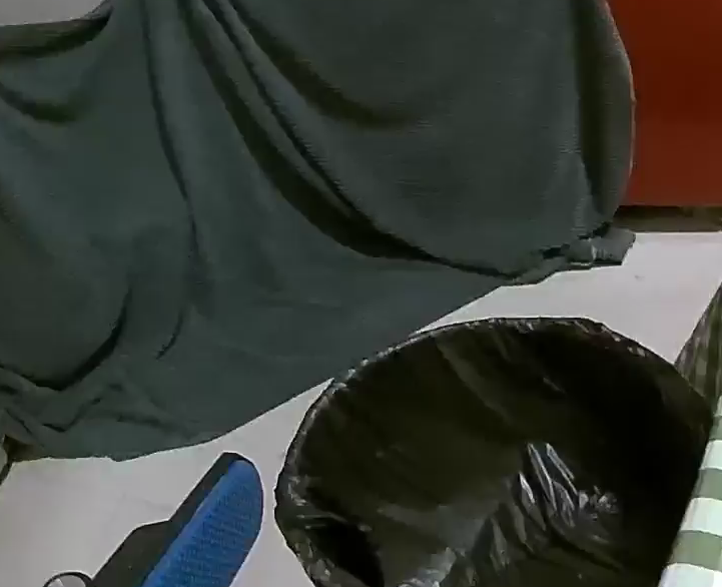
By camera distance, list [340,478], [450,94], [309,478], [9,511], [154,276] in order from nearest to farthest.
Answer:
[309,478], [340,478], [9,511], [450,94], [154,276]

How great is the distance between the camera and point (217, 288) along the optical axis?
140.3 centimetres

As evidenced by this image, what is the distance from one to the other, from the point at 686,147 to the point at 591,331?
3.566 feet

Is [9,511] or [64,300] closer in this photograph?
[9,511]

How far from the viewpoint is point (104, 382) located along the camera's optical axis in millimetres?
1286

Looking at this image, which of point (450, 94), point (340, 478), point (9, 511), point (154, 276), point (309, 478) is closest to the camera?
point (309, 478)

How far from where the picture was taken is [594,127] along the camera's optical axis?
4.030 feet

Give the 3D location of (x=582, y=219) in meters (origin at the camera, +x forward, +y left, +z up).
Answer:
(1.316, -0.492, 0.167)

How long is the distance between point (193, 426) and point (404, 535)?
33.46 inches

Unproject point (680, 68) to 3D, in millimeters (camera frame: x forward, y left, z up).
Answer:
(1110, -649, 483)

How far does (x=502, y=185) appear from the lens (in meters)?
1.318

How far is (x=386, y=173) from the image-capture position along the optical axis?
137.1 cm

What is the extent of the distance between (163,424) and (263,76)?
2.507 ft

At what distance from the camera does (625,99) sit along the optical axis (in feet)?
3.763

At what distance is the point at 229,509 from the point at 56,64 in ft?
4.943

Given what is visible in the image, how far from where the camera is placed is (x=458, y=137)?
129.7cm

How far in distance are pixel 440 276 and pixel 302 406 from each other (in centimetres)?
43.5

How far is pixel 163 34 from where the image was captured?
4.395 feet

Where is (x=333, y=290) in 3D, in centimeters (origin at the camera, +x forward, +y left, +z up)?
(139.8, 6.2, 0.6)

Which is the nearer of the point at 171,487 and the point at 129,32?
the point at 171,487

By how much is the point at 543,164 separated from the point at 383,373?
102.5 centimetres

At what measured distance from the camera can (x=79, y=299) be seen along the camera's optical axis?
1276 millimetres

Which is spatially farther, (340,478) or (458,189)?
(458,189)
